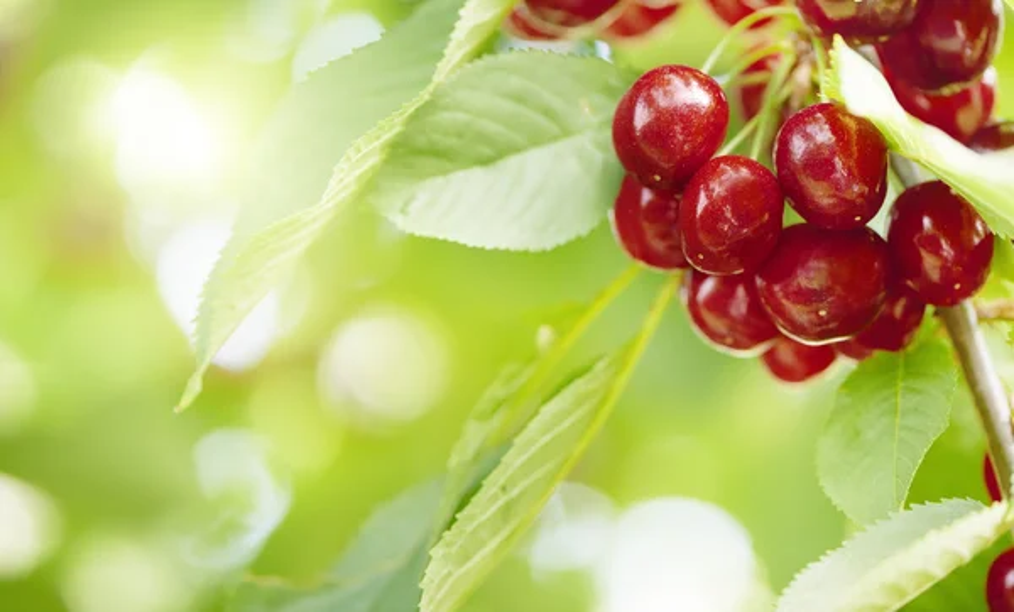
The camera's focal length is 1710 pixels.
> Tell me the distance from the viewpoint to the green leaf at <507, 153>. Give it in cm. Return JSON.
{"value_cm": 31.9}
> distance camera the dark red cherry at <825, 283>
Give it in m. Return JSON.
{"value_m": 0.289}
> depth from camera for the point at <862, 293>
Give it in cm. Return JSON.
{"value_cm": 29.3}
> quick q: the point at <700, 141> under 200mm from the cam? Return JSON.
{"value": false}
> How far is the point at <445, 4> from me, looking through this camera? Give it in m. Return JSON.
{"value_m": 0.336}
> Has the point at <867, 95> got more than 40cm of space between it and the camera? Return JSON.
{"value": false}
